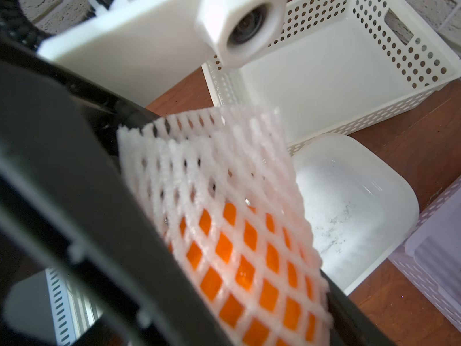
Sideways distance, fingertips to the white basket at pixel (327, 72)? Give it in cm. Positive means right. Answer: 18.4
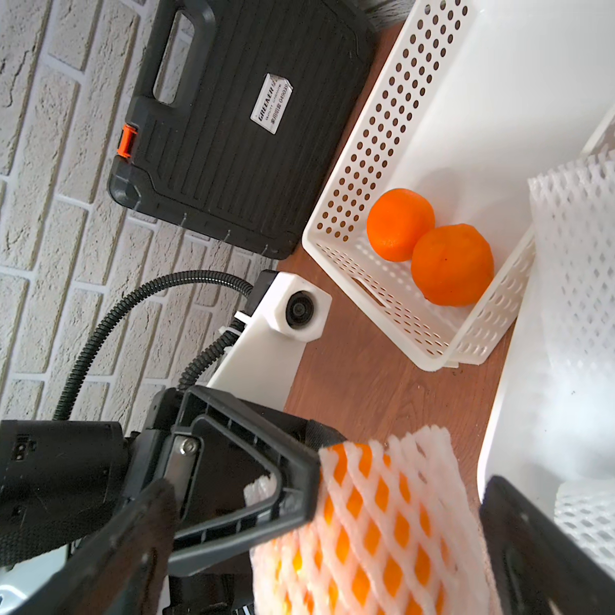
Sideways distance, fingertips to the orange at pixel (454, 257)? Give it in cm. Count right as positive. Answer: 10.6
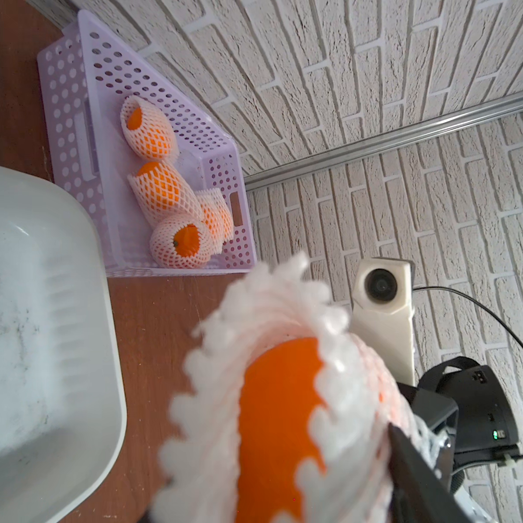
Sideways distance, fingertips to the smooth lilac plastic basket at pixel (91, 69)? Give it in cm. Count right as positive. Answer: -21.1
